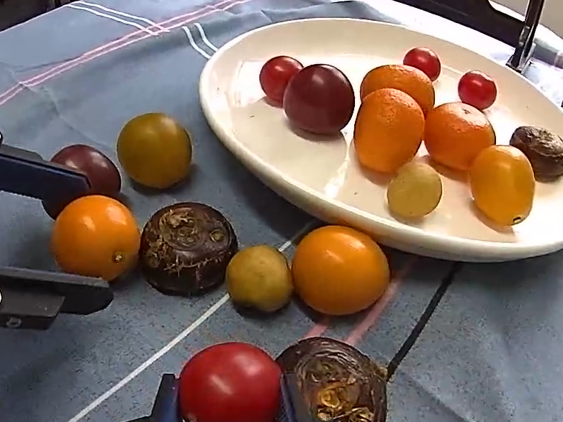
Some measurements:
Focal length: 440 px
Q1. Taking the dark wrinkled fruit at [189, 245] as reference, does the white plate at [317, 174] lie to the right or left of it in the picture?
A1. right

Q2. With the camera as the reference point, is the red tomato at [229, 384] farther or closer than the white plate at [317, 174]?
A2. closer

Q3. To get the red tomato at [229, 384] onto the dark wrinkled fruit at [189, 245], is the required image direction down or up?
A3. up

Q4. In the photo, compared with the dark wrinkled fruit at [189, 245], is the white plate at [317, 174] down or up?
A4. up

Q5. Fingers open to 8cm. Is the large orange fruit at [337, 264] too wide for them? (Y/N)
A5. N

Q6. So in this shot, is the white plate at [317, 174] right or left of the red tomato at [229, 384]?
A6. right

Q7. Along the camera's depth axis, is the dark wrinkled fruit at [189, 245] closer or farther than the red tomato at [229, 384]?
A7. farther

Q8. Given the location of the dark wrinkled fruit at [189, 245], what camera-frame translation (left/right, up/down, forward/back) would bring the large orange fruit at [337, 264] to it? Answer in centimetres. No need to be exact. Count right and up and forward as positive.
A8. (-6, 1, 2)

